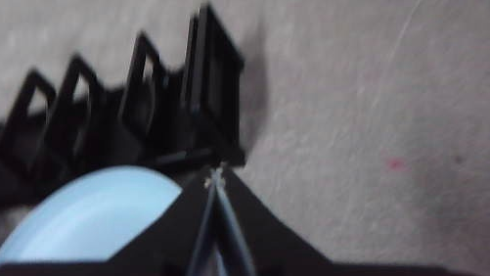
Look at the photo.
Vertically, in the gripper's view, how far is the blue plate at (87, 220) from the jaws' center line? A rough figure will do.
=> 148 mm down
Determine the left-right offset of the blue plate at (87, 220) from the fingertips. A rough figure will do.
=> 101 mm to the left
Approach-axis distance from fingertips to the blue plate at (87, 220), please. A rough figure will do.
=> 183 mm
